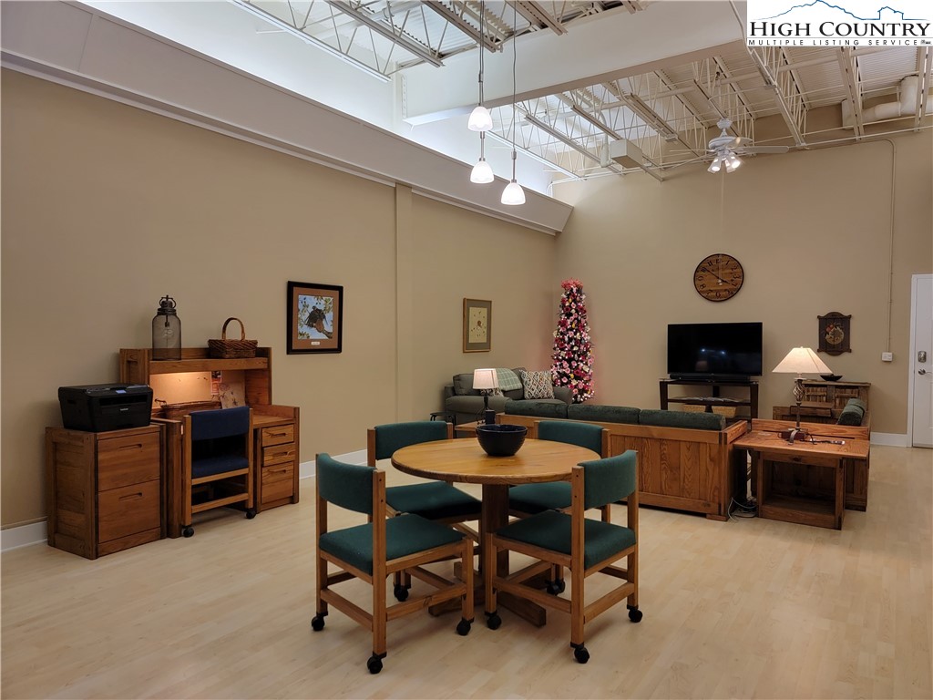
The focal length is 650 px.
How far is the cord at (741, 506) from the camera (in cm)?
487.0
